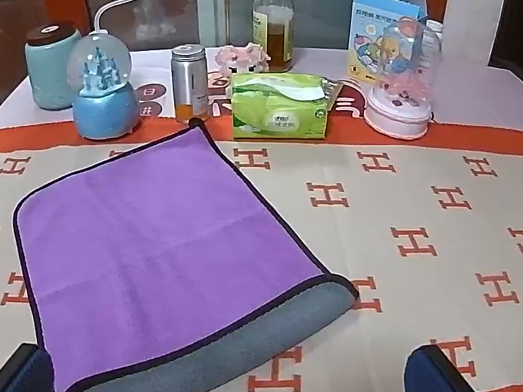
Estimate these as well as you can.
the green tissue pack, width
about 0.140 m
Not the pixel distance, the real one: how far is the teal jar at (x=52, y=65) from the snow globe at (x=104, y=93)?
about 0.151 m
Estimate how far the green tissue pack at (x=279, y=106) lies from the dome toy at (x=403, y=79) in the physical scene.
about 0.195 m
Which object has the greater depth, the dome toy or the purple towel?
the dome toy
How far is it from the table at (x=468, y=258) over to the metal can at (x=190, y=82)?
about 0.442 m
